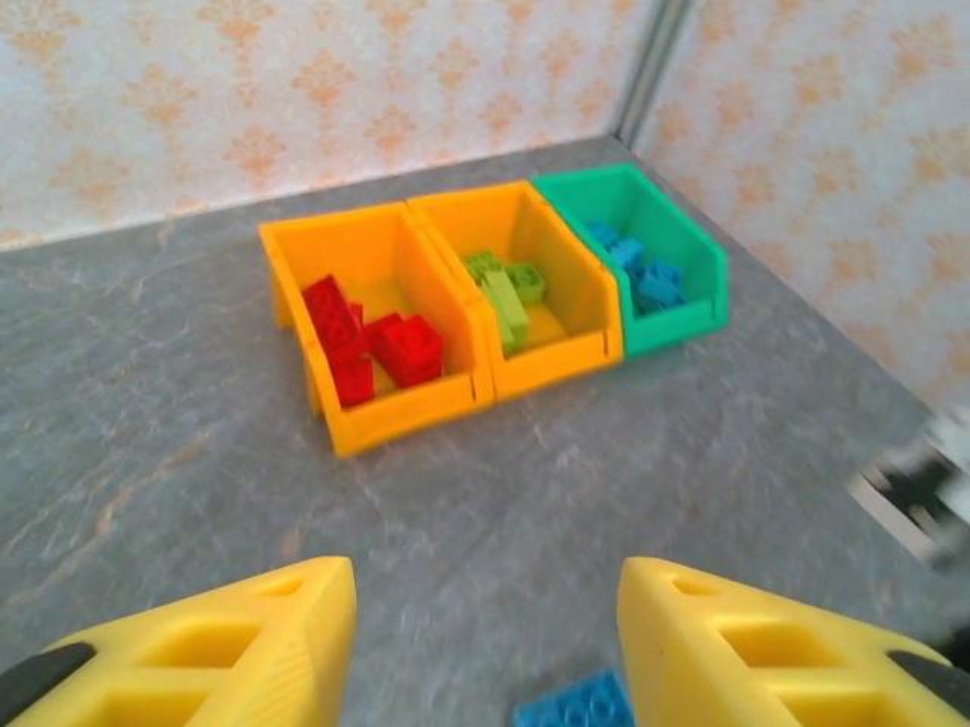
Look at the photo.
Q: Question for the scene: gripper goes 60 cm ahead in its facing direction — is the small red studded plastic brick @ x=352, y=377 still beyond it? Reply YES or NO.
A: NO
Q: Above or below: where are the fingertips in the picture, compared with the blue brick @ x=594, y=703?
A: above
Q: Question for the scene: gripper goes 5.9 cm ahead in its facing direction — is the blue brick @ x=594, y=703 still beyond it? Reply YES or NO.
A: YES
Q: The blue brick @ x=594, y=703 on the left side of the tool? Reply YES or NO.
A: NO
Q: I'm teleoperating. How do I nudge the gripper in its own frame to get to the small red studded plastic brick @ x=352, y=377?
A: left by 9.7 cm / down by 12.6 cm / forward by 31.7 cm
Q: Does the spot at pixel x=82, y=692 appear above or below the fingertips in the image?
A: below
